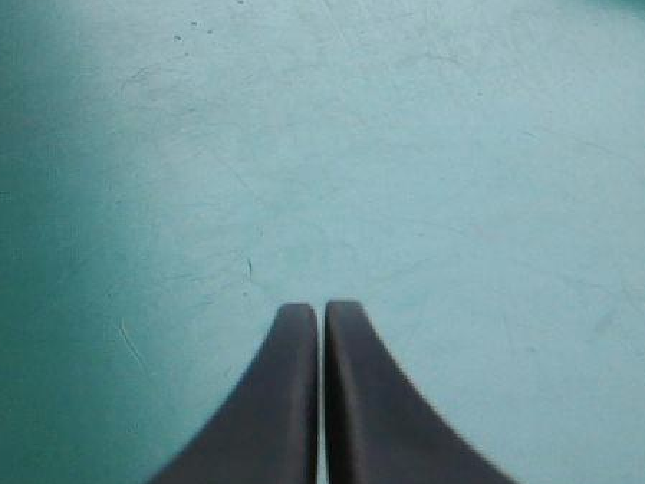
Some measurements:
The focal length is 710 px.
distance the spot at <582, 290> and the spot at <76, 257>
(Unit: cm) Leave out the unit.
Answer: 20.9
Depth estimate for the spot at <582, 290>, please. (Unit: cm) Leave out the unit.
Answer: 30.1
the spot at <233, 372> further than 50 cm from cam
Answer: No
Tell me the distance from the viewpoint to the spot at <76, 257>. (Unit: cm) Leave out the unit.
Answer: 29.3
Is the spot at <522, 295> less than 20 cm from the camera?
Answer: No
